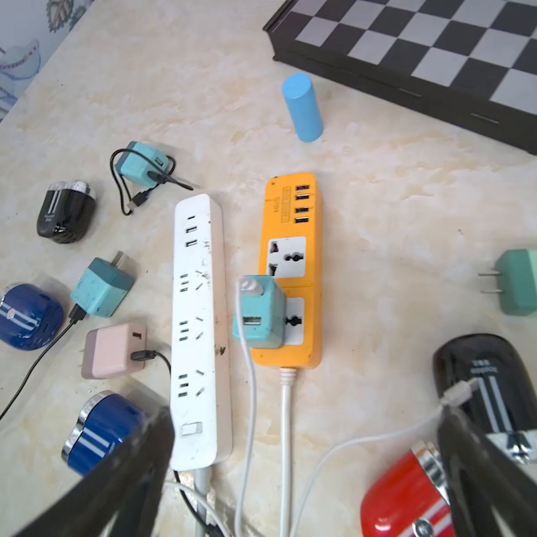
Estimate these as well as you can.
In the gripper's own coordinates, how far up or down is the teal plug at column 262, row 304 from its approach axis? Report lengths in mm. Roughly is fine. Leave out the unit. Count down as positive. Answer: 24
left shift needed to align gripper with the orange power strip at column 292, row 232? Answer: yes
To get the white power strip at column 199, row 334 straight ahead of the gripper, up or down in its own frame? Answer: down
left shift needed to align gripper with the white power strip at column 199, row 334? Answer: yes
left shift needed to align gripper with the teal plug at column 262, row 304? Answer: yes
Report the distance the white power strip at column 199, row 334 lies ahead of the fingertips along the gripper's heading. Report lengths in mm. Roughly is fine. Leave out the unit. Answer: 139
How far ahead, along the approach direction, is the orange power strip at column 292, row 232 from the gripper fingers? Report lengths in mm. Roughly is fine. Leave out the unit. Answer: 181
